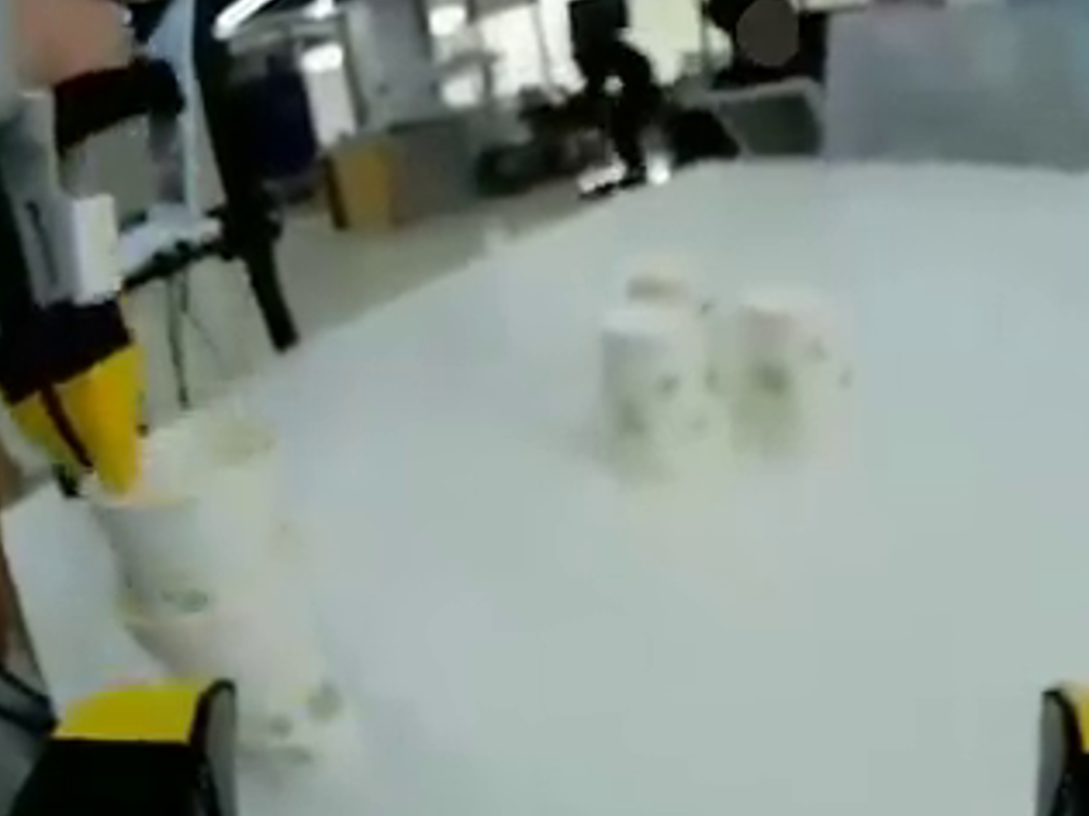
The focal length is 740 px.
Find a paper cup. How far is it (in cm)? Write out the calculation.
Pixel: (655, 368)
Edge pixels: (660, 309), (660, 471)
Size in the image = 471 − 309 = 162 px
Actual size ≈ 8.3 cm
Depth = focal length × actual size ÷ size in the image = 740 × 8.3 ÷ 162 = 37.9 cm
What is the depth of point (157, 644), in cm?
18.2
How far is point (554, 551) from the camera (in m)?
0.34
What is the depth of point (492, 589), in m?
0.32
